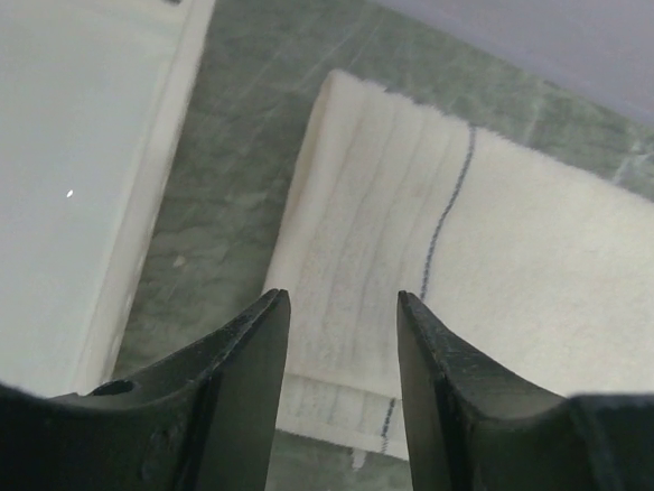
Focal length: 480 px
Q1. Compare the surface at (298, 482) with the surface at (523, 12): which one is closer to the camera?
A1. The surface at (298, 482)

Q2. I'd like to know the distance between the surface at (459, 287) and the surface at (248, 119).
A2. 12.7 centimeters

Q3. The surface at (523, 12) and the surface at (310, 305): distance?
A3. 18.4 centimeters

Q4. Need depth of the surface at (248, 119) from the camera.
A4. 21.9 centimeters

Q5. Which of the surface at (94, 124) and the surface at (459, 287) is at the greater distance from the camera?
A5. The surface at (459, 287)

